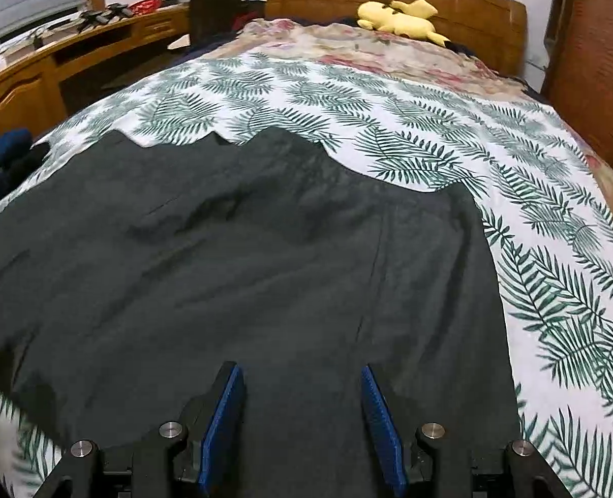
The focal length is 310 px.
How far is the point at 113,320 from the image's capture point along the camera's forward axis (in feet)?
0.53

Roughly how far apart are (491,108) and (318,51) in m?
0.69

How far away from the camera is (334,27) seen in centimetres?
123.9

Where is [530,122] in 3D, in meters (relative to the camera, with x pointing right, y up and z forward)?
(0.536, 0.327, 0.583)

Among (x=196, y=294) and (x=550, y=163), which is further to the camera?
(x=550, y=163)

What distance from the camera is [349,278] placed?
186 millimetres

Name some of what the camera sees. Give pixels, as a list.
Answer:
- wooden desk (24, 87)

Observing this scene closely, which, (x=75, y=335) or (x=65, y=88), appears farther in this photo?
(x=65, y=88)

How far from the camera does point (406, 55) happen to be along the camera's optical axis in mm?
1090

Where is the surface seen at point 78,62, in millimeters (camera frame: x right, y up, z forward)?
(-927, 822, 886)

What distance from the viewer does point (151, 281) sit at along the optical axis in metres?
0.18

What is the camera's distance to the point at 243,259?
0.636 feet

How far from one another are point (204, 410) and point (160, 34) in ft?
5.96

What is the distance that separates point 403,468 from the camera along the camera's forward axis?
5.8 cm

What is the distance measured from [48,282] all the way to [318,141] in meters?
0.35

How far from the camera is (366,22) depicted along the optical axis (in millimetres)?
1185

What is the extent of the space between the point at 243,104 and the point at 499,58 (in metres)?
1.44

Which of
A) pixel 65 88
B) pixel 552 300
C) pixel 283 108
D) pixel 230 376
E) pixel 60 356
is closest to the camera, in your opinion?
pixel 230 376
